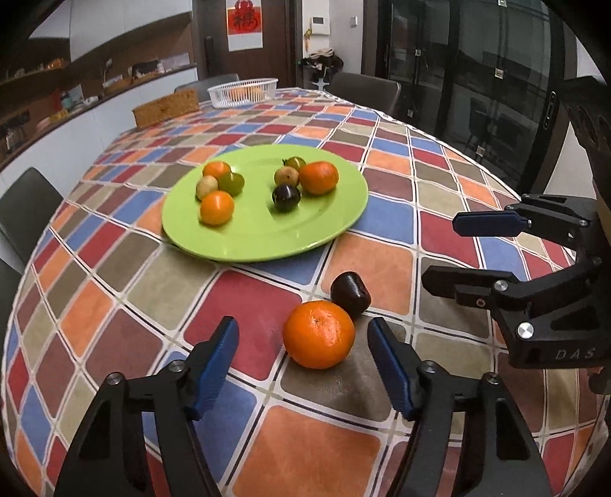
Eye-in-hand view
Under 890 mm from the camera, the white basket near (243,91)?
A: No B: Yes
B
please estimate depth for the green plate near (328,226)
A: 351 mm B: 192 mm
B
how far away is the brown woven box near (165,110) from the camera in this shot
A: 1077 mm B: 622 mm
B
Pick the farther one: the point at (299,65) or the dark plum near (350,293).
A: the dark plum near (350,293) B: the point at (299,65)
B
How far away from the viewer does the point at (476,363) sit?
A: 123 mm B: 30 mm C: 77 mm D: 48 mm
A
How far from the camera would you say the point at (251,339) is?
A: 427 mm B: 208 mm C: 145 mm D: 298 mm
C
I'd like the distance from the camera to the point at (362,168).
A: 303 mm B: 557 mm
A
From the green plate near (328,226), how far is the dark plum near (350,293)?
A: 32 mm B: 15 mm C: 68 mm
C
